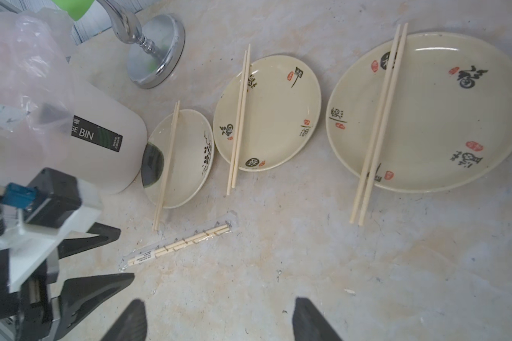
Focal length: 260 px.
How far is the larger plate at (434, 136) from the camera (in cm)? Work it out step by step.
True size ≈ 15.2 cm
Edges: (392, 40), (452, 187)
Size in the image = √((452 − 392)² + (187 − 40)²) = 159 px
Distance from the camera = focal length × true size ÷ size in the image = 260 × 15.2 ÷ 159 = 24.9 cm
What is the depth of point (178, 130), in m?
0.424
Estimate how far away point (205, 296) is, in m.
0.332
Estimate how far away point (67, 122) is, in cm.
30.4
